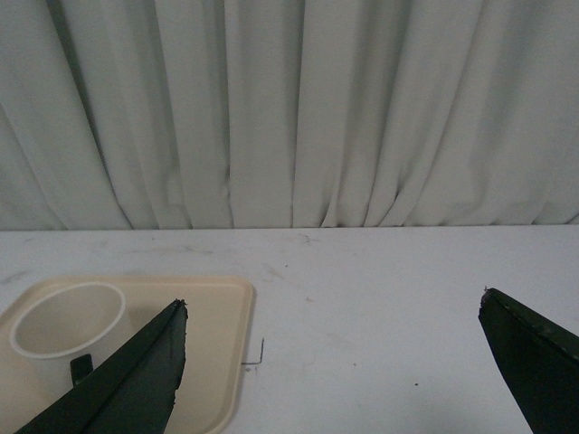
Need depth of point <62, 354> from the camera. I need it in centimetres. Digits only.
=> 29.5
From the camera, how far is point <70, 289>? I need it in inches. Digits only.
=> 14.3
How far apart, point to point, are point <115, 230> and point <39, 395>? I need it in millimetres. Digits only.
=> 315
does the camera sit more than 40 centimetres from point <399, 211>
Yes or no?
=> yes
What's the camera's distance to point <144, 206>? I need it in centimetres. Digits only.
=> 59.1
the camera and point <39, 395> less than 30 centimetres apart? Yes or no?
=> no
